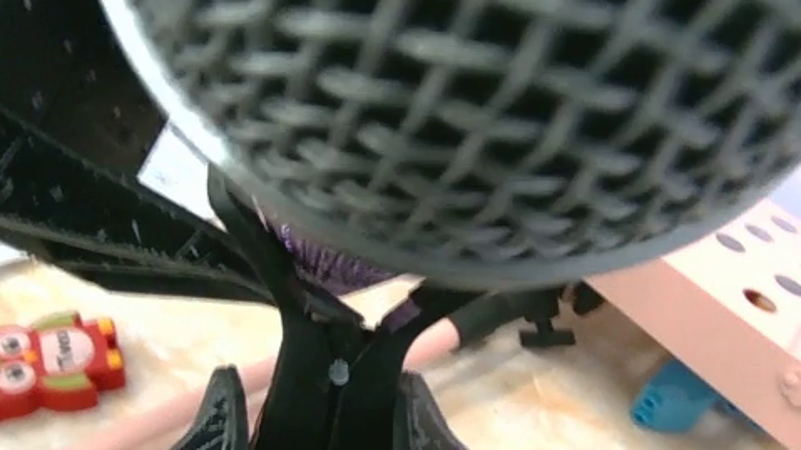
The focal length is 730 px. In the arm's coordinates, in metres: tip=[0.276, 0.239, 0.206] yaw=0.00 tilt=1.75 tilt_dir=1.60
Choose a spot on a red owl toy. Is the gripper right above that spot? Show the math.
Red owl toy: at (45, 367)
Where the gripper would land: below the picture
Error right in the picture: about -0.119 m
Error up in the picture: about 0.152 m
Picture right, in the arm's axes = (cos(yaw), sin(yaw)) = (cos(0.00), sin(0.00)) = (1.000, 0.000)
Picture up, in the arm's axes = (-sin(yaw), cos(yaw)) = (0.000, 1.000)
Move = error right * picture right + error up * picture up = -0.119 * (1.000, 0.000) + 0.152 * (0.000, 1.000) = (-0.119, 0.152) m
Goal = tip + move = (0.276, 0.239) + (-0.119, 0.152) = (0.157, 0.391) m
Distance to move = sqrt((-0.119)^2 + 0.152^2) = 0.193 m
Lined up (within 0.02 m)? 0.193 >= 0.02, so no
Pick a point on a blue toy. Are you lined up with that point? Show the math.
Blue toy: at (668, 395)
Where the gripper would land: below the picture
Error right in the picture: about 0.207 m
Error up in the picture: about 0.165 m
Picture right, in the arm's axes = (cos(yaw), sin(yaw)) = (cos(0.00), sin(0.00)) = (1.000, 0.000)
Picture up, in the arm's axes = (-sin(yaw), cos(yaw)) = (0.000, 1.000)
Move = error right * picture right + error up * picture up = 0.207 * (1.000, 0.000) + 0.165 * (0.000, 1.000) = (0.207, 0.165) m
Goal = tip + move = (0.276, 0.239) + (0.207, 0.165) = (0.483, 0.404) m
Distance to move = sqrt(0.207^2 + 0.165^2) = 0.265 m
Lined up (within 0.02 m)? 0.265 >= 0.02, so no
